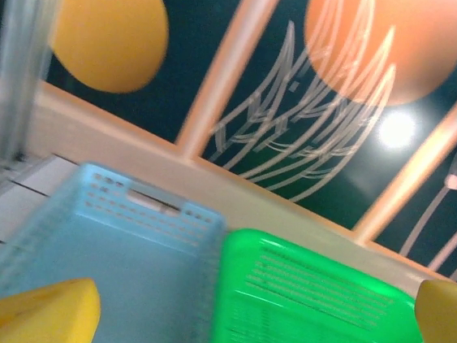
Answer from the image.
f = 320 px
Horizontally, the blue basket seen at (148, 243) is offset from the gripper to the left.
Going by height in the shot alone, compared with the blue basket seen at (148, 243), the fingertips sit lower.
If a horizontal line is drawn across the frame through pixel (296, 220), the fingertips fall below it.
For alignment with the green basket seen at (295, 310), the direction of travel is right.
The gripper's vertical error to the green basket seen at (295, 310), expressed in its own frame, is 33.4 cm down.
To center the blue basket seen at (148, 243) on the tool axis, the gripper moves 15.3 cm left and 21.8 cm down.
